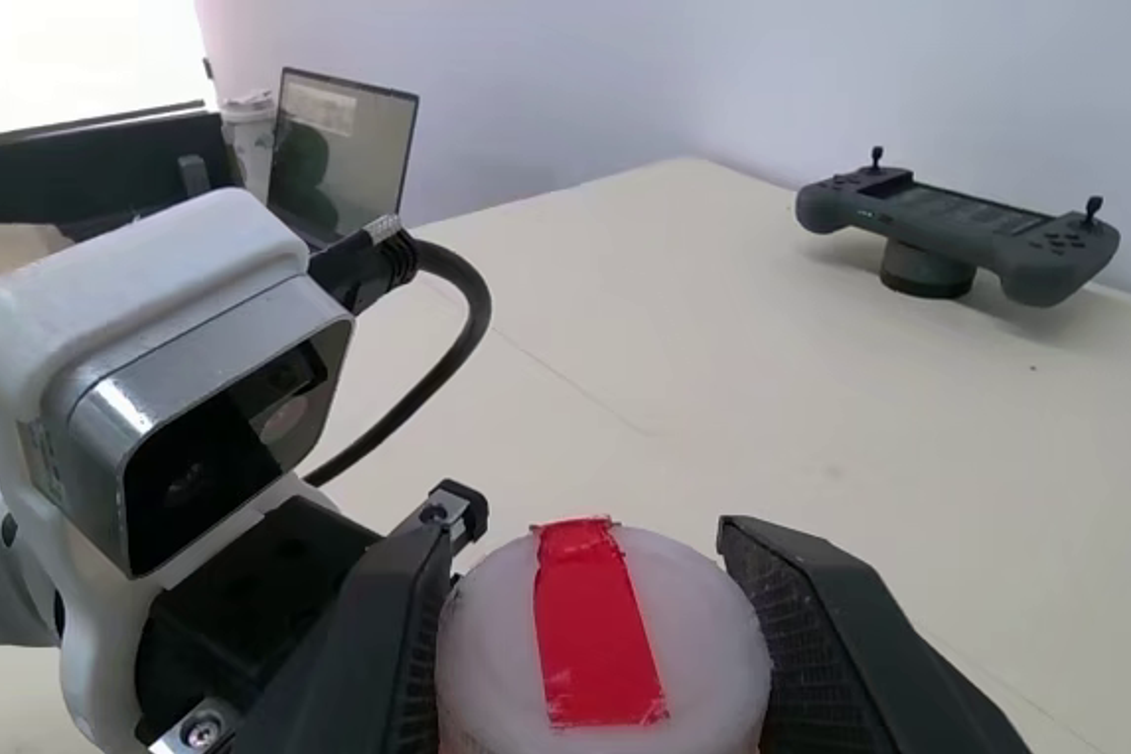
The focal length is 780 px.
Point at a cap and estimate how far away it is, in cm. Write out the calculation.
Pixel: (601, 723)
Endpoints: (441, 715), (762, 715)
Size in the image = 762 − 441 = 321 px
Actual size ≈ 3.3 cm
Distance = focal length × actual size / size in the image = 780 × 3.3 / 321 = 8.0 cm
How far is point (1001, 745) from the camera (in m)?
0.061
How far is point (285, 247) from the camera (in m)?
0.113
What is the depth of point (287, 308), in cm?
11.1
